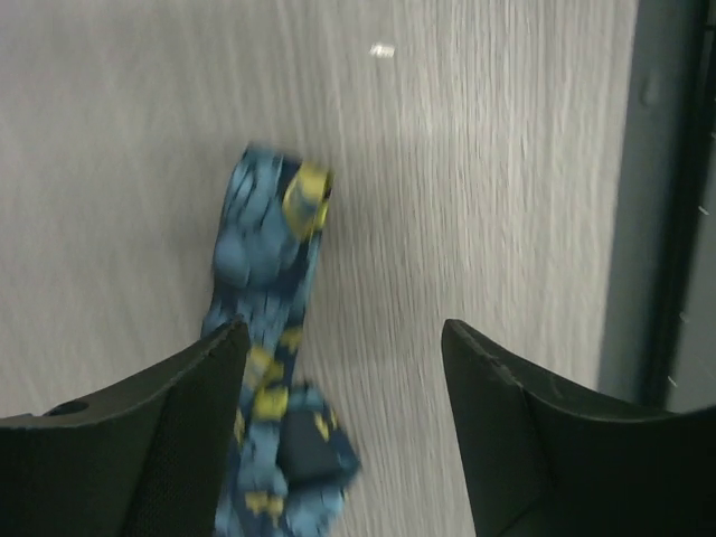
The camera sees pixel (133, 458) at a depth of 2.8 in.
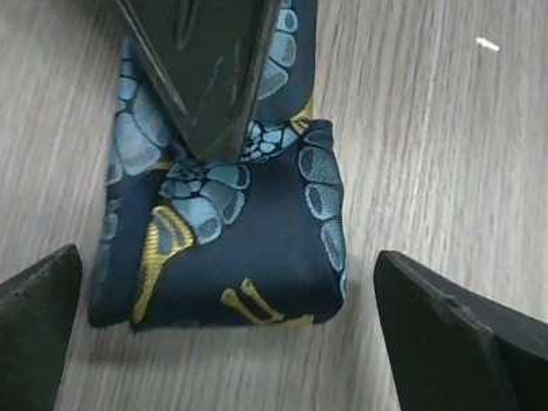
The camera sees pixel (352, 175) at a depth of 6.8 in.
